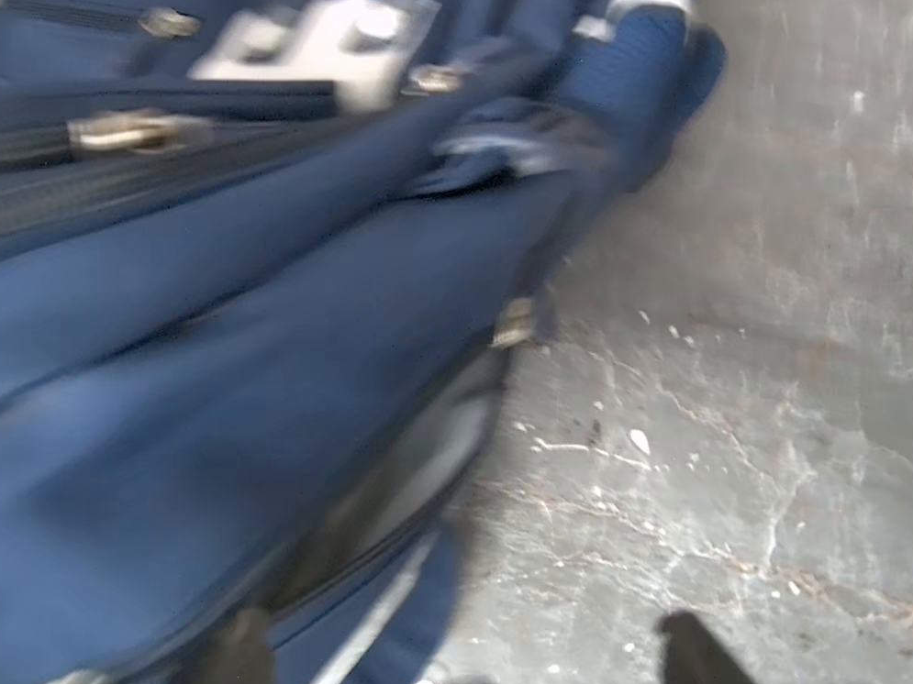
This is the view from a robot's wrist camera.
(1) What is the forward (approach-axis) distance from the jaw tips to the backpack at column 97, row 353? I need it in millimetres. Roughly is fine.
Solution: Around 33 mm to go.
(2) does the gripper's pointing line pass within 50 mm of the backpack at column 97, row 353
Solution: No
